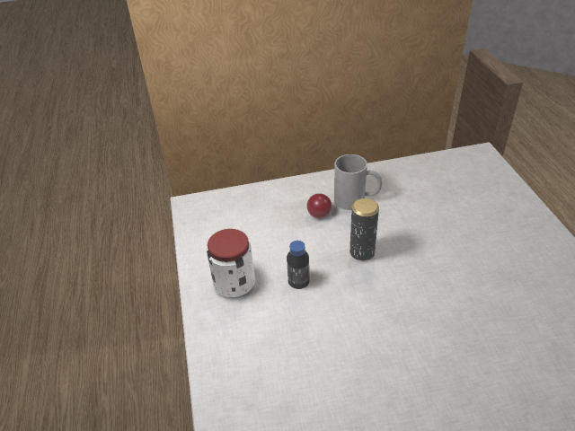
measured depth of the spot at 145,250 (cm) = 242.6
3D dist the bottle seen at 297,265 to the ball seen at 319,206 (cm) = 20.5
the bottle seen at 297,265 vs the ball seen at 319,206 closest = bottle
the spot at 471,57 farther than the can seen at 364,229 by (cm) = 121.5
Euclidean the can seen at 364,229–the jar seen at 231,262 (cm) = 27.0
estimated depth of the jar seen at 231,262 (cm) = 101.4
